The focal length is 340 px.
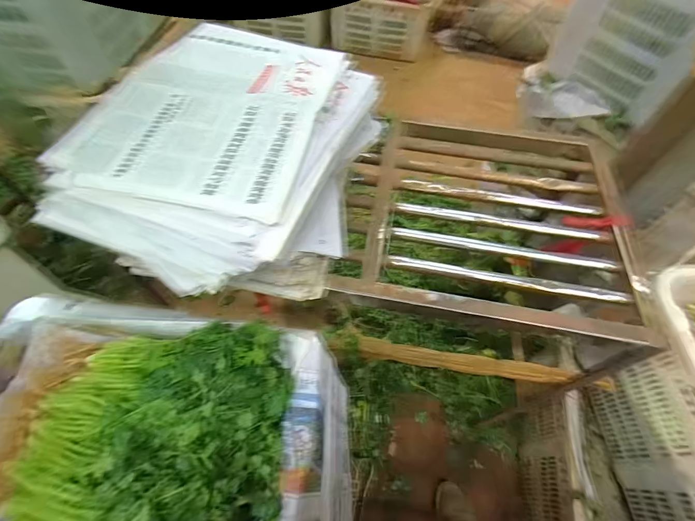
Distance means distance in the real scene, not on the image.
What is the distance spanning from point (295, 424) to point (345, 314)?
2.568 ft

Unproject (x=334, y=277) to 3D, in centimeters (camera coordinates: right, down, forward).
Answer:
(-2.0, 2.6, 50.3)

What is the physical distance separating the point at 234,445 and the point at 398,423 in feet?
2.871

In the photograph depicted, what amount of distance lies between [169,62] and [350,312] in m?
0.885

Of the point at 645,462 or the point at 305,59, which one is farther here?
the point at 645,462

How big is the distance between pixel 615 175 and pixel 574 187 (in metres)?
0.087

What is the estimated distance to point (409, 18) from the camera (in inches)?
90.07

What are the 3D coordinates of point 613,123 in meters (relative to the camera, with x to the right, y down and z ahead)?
(0.687, -0.354, 0.879)

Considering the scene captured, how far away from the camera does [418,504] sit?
1.025 meters

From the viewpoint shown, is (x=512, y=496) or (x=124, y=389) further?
(x=512, y=496)

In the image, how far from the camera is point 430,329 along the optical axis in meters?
1.250

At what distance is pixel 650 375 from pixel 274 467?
0.748m

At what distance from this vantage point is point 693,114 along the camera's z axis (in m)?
0.563

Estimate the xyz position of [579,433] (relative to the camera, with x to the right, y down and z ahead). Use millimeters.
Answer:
(551, 411, 809)

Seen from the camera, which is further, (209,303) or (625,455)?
(209,303)

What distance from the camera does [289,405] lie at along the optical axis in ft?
1.344

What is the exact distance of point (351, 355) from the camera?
1.151 meters

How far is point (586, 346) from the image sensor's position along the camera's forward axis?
892 mm

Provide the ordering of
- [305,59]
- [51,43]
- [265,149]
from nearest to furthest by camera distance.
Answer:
[265,149]
[305,59]
[51,43]

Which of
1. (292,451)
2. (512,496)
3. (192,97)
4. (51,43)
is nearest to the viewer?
(292,451)

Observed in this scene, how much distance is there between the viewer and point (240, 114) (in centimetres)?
48.0

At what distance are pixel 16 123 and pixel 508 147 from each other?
1.210 metres

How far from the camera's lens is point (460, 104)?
2281 millimetres
